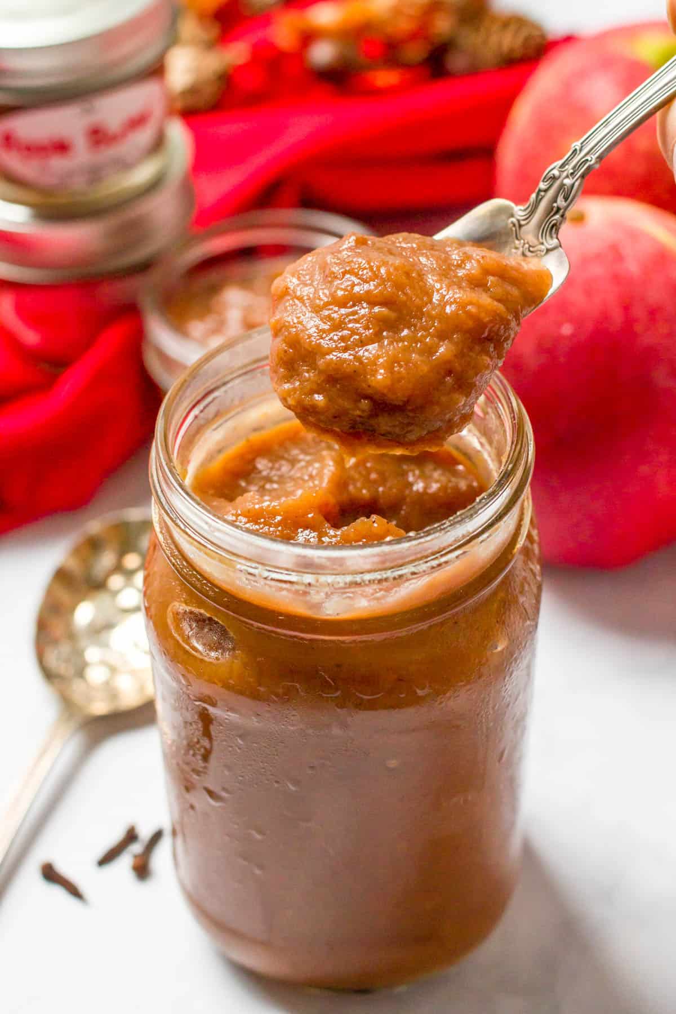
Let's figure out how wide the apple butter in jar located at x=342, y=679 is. 8.1 centimeters
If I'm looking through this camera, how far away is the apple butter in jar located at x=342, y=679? 38.2 centimeters
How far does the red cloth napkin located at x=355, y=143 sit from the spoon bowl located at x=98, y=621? 19.9 centimeters
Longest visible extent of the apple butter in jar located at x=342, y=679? 14.6 centimeters
